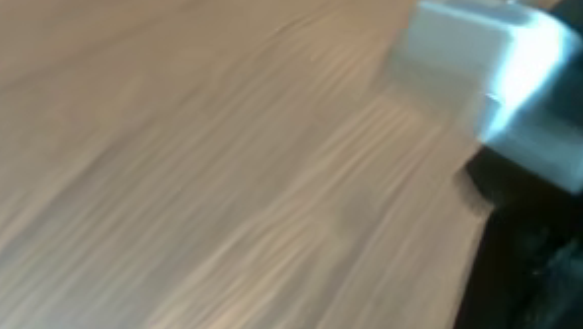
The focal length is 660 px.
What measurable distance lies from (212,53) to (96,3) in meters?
0.12

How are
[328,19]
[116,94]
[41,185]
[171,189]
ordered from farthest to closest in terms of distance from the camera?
[328,19], [116,94], [171,189], [41,185]

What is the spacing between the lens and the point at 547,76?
118mm

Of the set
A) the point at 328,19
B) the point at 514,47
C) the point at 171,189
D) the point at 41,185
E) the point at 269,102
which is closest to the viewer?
the point at 514,47

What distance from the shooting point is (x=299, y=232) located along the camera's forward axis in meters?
0.51

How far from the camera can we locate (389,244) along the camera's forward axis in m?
0.53

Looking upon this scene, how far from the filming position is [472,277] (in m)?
0.18

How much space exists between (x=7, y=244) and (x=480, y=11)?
0.38 m

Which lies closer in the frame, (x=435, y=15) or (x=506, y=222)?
(x=435, y=15)

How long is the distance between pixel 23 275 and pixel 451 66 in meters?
0.36

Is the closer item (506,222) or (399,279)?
(506,222)

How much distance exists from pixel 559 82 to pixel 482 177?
2.90 inches

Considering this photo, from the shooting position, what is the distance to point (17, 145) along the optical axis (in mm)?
486

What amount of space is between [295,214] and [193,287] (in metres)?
0.11

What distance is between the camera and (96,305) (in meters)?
0.42

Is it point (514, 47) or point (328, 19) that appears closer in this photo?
point (514, 47)

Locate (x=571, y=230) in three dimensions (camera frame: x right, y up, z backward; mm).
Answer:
(70, -16, -161)

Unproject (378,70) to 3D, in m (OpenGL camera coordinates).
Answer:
(0.090, 0.097, -0.676)

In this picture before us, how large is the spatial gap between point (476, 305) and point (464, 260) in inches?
15.04

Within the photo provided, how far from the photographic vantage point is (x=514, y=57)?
0.391 ft

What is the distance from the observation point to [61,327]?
0.41 m

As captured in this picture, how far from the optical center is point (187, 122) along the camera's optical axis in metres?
0.55

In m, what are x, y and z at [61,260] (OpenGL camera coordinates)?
(-0.150, -0.063, -0.436)
